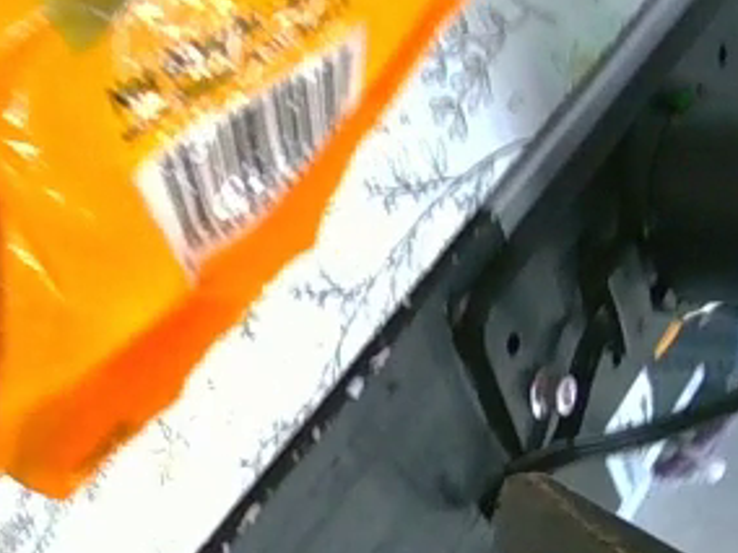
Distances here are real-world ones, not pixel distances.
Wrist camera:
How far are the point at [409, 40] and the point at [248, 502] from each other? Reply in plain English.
Estimated: 105 mm.

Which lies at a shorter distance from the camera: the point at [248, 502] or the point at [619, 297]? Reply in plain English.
Going with the point at [248, 502].

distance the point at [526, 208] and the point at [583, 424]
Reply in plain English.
approx 65 mm

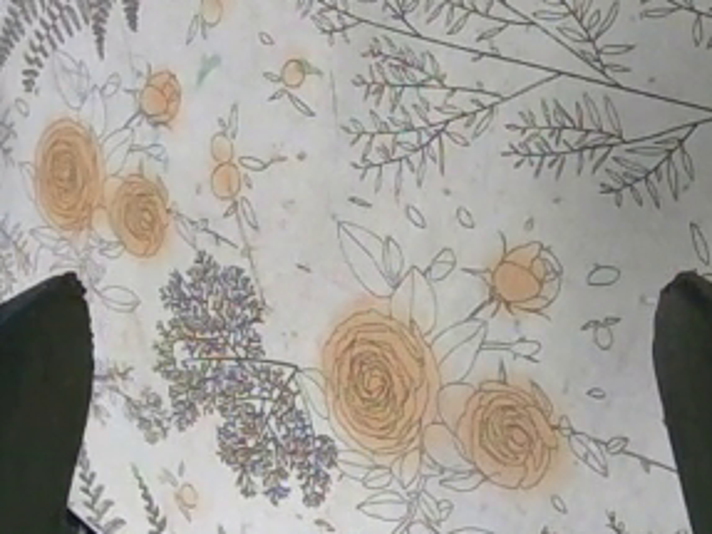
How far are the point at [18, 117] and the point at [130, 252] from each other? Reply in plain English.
Estimated: 77 mm.

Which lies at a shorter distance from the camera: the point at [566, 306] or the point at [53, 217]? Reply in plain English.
Going with the point at [566, 306].

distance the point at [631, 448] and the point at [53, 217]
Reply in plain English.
approx 224 mm

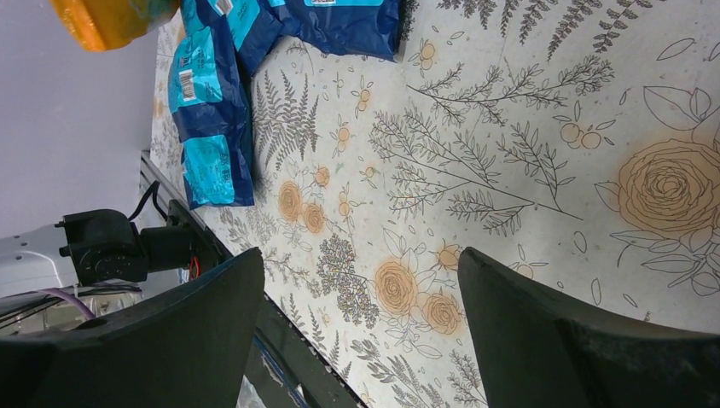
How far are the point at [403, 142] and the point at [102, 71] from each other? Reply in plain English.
Estimated: 626 mm.

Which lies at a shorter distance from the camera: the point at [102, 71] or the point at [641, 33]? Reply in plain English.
Going with the point at [641, 33].

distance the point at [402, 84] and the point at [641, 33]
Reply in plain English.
approx 135 mm

